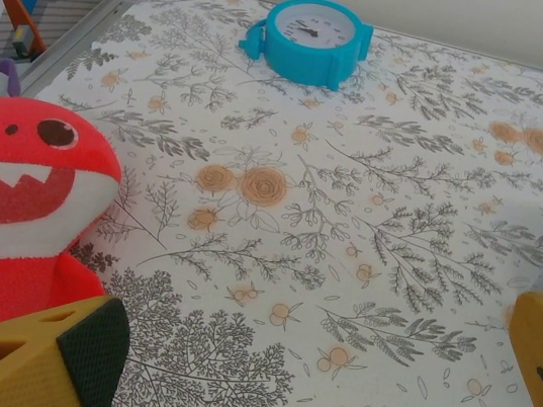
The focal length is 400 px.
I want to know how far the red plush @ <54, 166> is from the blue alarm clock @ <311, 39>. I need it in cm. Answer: ~27.9 centimetres.
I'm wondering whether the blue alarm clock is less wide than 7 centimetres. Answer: No.
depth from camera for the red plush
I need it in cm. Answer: ~23.0 centimetres.
